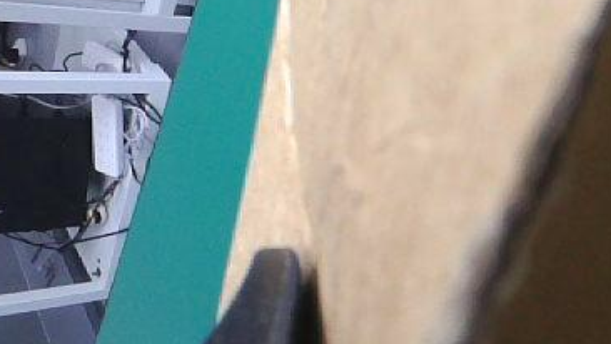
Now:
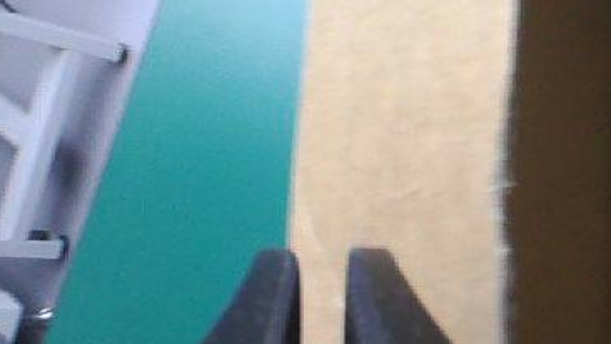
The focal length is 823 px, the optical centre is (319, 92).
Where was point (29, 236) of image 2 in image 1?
[174, 11]
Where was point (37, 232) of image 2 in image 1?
[182, 7]
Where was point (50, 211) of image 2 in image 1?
out of view
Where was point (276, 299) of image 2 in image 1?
on the gripper
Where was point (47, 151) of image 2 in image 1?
out of view
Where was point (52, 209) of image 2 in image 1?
out of view
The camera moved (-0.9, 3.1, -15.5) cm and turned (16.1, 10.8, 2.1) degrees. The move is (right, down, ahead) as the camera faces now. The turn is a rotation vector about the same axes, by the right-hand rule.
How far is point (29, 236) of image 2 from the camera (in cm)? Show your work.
Match in image 1: (174, 11)
Lens distortion: small
With the camera's turn undone = (174, 11) rotated by (-16.1, -10.8, -2.1) degrees = (4, 256)
Shift in x = 4 - 29 = -25 px
Pixels from centre = 4 - 319 = -315 px
Depth = (focal length × move right - pixels from centre × move ahead) / shift = (823 × (-0.9) - (-315) × (-15.5)) / (-25) = (-740.7 - 4882.5) / (-25) = -5623.2 / (-25) = 224.9 cm
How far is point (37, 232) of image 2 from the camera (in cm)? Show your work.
Match in image 1: (182, 7)
Lens distortion: small
With the camera's turn undone = (182, 7) rotated by (-16.1, -10.8, -2.1) degrees = (13, 251)
Shift in x = 13 - 37 = -24 px
Pixels from centre = 13 - 319 = -306 px
Depth = (focal length × move right - pixels from centre × move ahead) / shift = (823 × (-0.9) - (-306) × (-15.5)) / (-24) = (-740.7 - 4743) / (-24) = -5483.7 / (-24) = 228.5 cm
